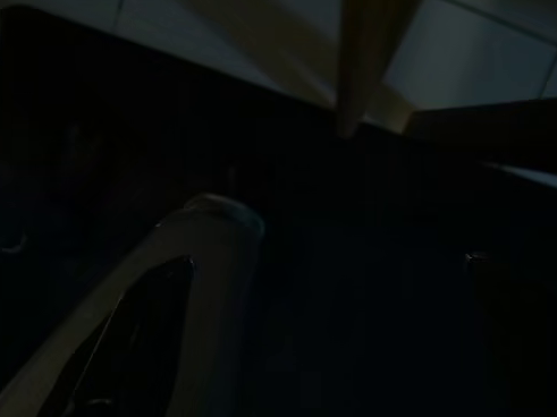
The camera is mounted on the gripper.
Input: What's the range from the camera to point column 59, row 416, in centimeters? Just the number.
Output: 6.5
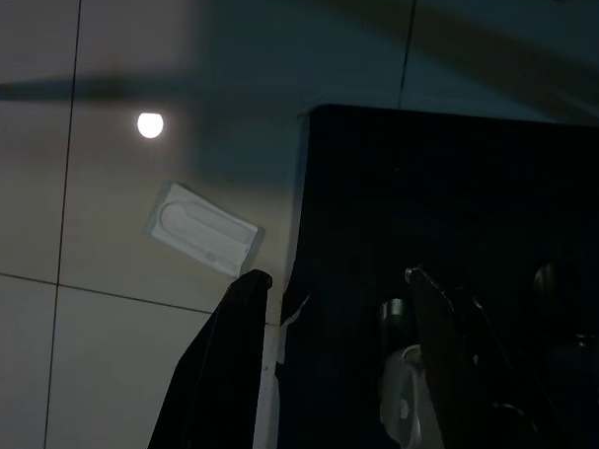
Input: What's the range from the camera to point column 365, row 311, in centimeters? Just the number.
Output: 67.8
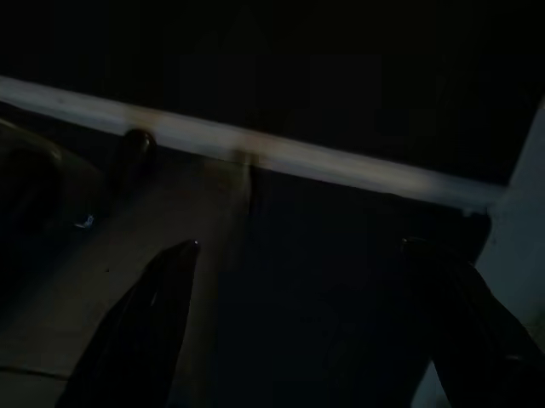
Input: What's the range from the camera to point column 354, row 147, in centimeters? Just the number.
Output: 64.0
